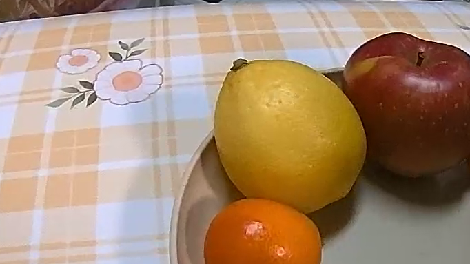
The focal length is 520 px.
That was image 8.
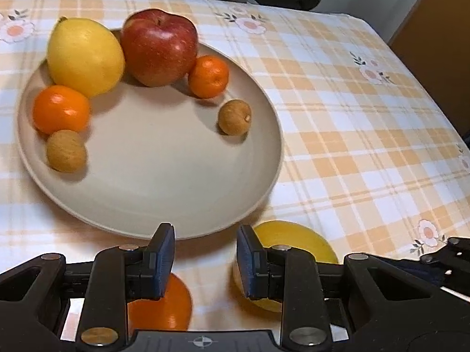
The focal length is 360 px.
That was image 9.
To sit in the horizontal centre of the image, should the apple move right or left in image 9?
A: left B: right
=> B
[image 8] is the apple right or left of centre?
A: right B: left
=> A
